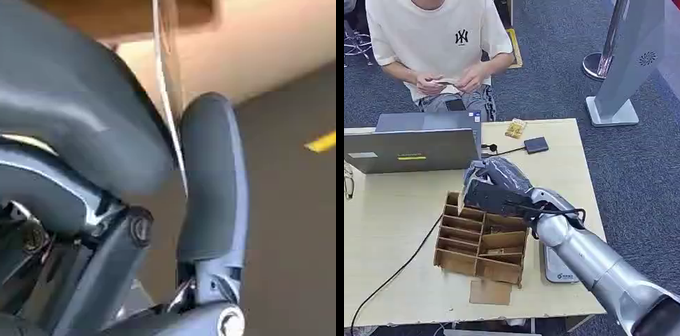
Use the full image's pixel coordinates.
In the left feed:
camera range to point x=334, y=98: 414 mm
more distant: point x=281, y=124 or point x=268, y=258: point x=281, y=124
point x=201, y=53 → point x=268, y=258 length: 189 mm
